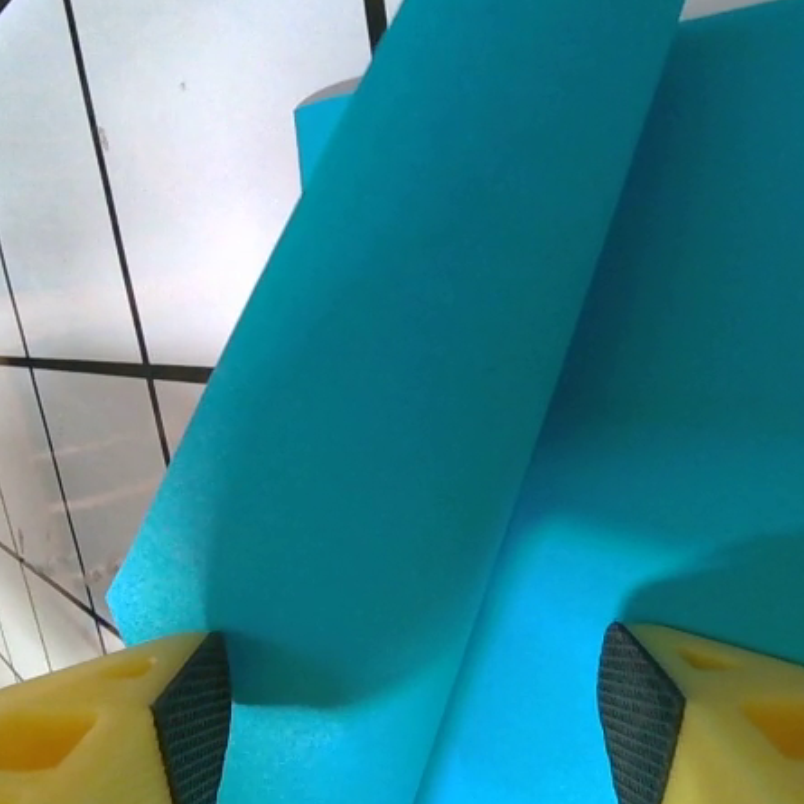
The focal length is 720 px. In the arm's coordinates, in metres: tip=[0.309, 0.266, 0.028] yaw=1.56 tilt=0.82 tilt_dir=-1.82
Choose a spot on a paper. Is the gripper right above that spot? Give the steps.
Paper: pixel (673, 358)
Spot straight below the gripper: (416, 665)
Error right in the picture ~ 0.022 m
Error up in the picture ~ 0.041 m
Picture right, in the arm's axes = (cos(yaw), sin(yaw)) = (cos(1.56), sin(1.56)) = (0.011, 1.000)
Picture up, in the arm's axes = (-sin(yaw), cos(yaw)) = (-1.000, 0.011)
Move = error right * picture right + error up * picture up = 0.022 * (0.011, 1.000) + 0.041 * (-1.000, 0.011) = (-0.041, 0.022) m
Goal = tip + move = (0.309, 0.266) + (-0.041, 0.022) = (0.268, 0.288) m
Distance to move = sqrt((-0.041)**2 + 0.022**2) = 0.047 m
Lined up (within 0.02 m)? 0.047 >= 0.02, so no
